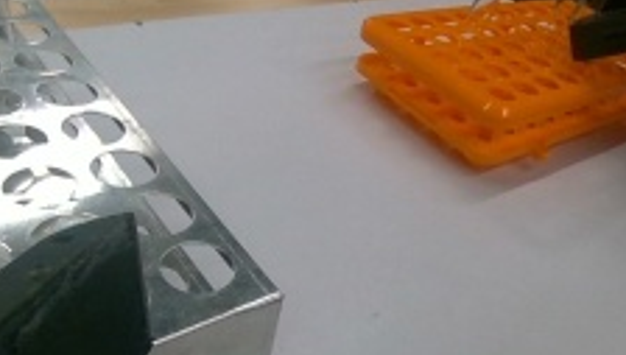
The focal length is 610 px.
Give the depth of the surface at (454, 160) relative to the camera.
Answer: ~36.5 cm
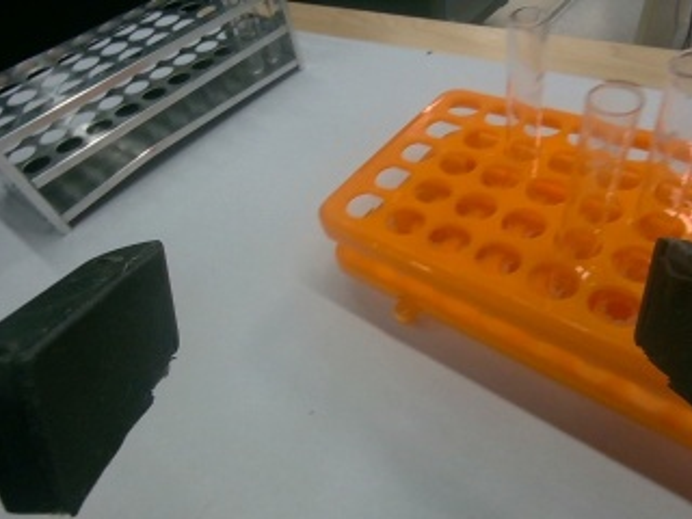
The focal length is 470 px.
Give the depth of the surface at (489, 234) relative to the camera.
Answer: ~18.8 cm
